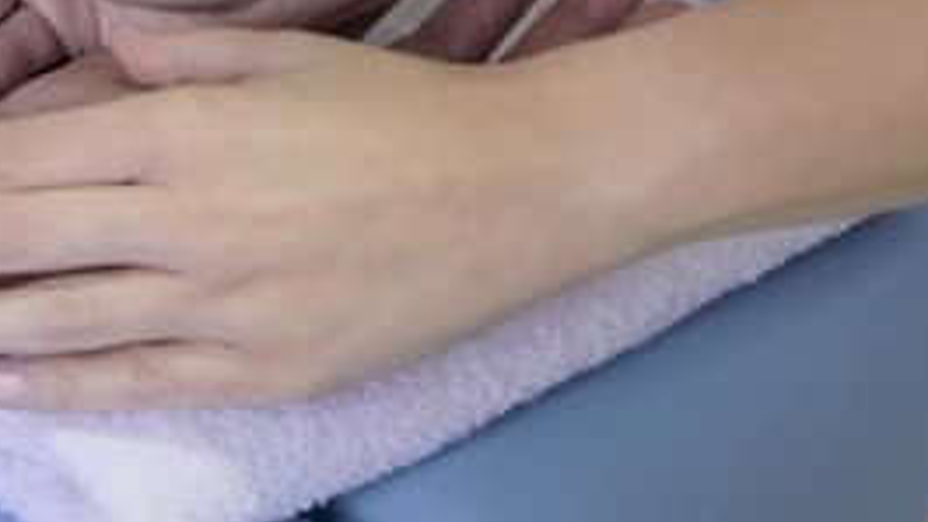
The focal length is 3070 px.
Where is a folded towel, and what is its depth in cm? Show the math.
Pixel: (323, 436)
Opposite edges: (1, 506), (835, 232)
Span in pixels = √((835 - 1)² + (506 - 232)²) = 878 px
True span ≈ 17.9 cm
Depth = focal length × true span / span in pixels = 3070 × 17.9 / 878 = 62.6 cm
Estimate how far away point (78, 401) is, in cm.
61.3
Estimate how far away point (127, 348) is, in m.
0.615
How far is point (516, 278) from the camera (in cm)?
61.2
